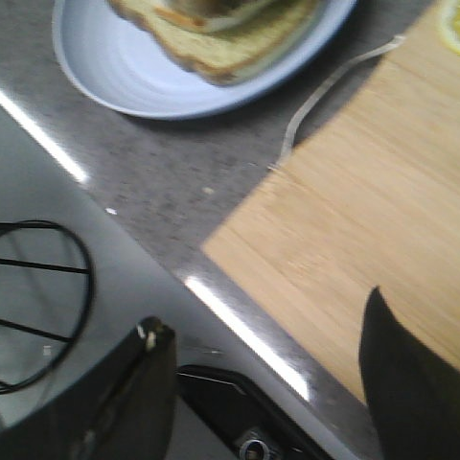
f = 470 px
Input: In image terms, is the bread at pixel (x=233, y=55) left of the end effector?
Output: yes
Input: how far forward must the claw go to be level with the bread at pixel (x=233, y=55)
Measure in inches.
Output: 8.9 in forward.
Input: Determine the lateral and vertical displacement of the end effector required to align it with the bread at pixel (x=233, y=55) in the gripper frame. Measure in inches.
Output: 0.7 in left and 2.5 in up.
